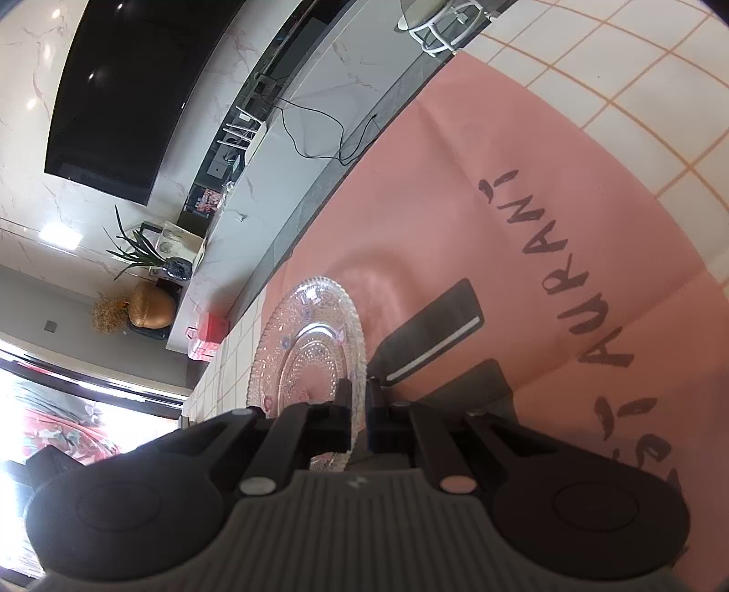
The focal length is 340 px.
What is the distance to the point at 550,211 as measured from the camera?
0.346 feet

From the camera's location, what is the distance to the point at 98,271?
176.5 centimetres

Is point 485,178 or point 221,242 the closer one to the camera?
point 485,178

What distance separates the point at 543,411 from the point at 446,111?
16.4cm

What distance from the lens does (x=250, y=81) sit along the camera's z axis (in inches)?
46.22

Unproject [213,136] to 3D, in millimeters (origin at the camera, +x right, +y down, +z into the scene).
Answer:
(-678, -786, 1342)

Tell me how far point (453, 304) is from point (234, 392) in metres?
0.263

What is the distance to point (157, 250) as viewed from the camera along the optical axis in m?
1.677

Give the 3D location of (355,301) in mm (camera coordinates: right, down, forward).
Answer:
(-2, -3, 176)

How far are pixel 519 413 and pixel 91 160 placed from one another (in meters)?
1.833

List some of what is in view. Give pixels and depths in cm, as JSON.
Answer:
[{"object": "dark screen", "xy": [137, 81], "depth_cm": 94.4}]

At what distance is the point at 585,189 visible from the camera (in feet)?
0.311

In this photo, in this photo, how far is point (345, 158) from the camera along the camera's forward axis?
1.215 m

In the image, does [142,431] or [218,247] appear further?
[142,431]

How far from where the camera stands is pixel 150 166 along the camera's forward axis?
128.1 centimetres

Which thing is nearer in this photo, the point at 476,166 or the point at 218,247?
the point at 476,166

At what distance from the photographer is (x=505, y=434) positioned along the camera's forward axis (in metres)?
0.076

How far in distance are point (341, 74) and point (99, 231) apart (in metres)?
1.601
